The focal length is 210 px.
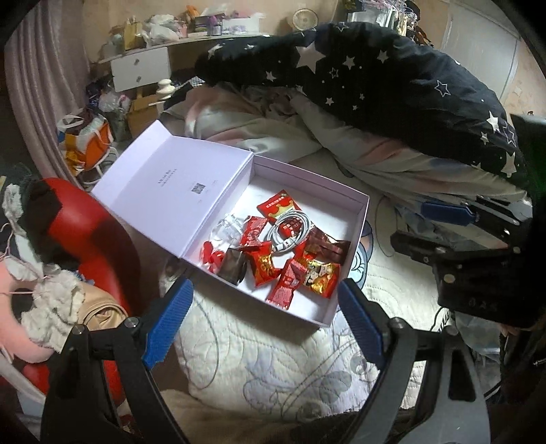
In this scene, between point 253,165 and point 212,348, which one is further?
point 253,165

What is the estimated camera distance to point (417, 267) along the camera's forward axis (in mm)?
307

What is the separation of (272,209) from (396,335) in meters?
0.29

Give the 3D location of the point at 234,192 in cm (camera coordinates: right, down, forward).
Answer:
(-6.0, -5.3, 34.0)

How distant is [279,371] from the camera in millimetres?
241

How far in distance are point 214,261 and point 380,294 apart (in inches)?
10.56

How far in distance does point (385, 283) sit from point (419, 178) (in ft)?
0.63

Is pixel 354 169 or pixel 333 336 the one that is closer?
pixel 333 336

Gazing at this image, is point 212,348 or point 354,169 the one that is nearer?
point 212,348

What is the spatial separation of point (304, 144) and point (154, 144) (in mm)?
311

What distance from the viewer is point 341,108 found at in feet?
1.04

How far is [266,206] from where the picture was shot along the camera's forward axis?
34.7 cm

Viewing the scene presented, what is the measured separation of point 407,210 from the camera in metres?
0.35

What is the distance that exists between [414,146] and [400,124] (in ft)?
0.14

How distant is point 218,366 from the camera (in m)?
0.24

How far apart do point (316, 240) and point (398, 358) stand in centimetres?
26.4

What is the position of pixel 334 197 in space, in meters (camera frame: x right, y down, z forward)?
(0.113, -0.048, 0.353)

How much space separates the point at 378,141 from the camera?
1.029 ft

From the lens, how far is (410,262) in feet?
1.02

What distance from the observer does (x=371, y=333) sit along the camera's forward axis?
0.07 metres

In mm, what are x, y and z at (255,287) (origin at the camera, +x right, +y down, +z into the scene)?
(-22, 90, 288)
